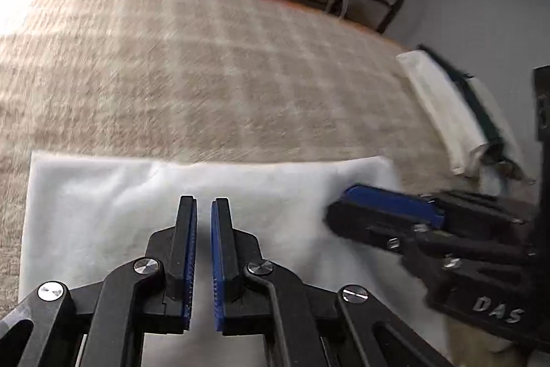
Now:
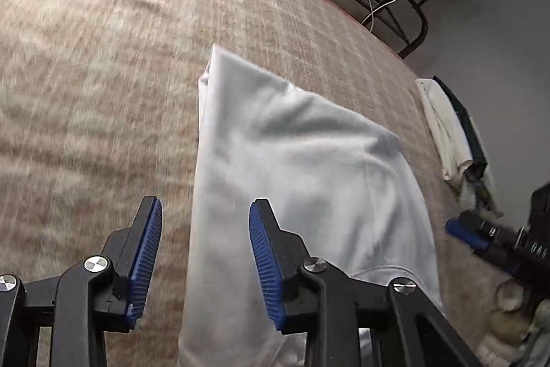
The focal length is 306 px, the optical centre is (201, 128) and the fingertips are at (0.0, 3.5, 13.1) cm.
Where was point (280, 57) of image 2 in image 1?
[168, 112]
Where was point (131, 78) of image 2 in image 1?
out of view
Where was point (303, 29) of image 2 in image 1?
[214, 53]
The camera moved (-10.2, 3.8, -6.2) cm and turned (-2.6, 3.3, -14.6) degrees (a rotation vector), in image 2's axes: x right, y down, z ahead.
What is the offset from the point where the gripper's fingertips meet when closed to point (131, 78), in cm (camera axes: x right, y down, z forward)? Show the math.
In image 1: out of view, so can't triangulate
Depth ≈ 18.5 cm
Right of the camera ≈ -4.4 cm
Down from the camera ≈ -3.1 cm
From the fingertips = (right, down, depth) - fingertips = (-4.4, -3.1, 18.5) - (0.0, 3.5, 13.1) = (-4.4, -6.6, 5.4) cm
Would the fingertips close on that exact spot? no
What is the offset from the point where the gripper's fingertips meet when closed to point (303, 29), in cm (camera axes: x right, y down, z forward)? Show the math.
In image 1: (214, 53)
Lens distortion: too large to triangulate
Depth ≈ 31.9 cm
Right of the camera ≈ 11.5 cm
Down from the camera ≈ -11.2 cm
From the fingertips = (right, down, depth) - fingertips = (11.5, -11.2, 31.9) - (0.0, 3.5, 13.1) = (11.5, -14.7, 18.8) cm
Would the fingertips close on that exact spot? no
